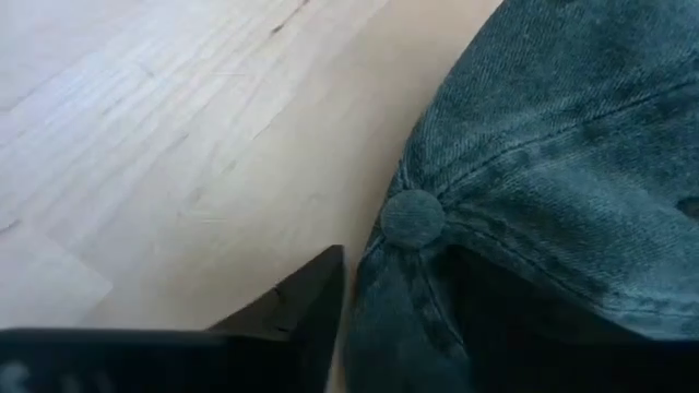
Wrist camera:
Of the two, the spot at (405, 348) and the spot at (350, 22), the one nearest the camera is the spot at (405, 348).
Along the camera's viewing axis, the spot at (641, 219) is 4 inches out.
The range from the camera to the spot at (492, 245) is 4 inches.
The spot at (345, 366) appears at a camera distance of 4 inches.
From the viewpoint of this photo, the spot at (99, 257) is 4 inches away.
The distance from the camera to the spot at (597, 151) is 4 inches.
The Euclidean distance from the spot at (597, 151) to the spot at (492, 245) measures 2 inches.
